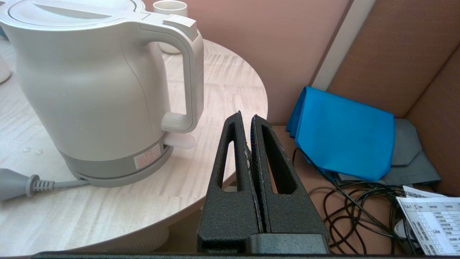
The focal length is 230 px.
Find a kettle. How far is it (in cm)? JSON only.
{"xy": [97, 86], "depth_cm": 18.9}
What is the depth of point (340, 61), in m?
0.714
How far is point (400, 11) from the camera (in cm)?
56.9
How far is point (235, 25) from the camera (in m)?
0.669
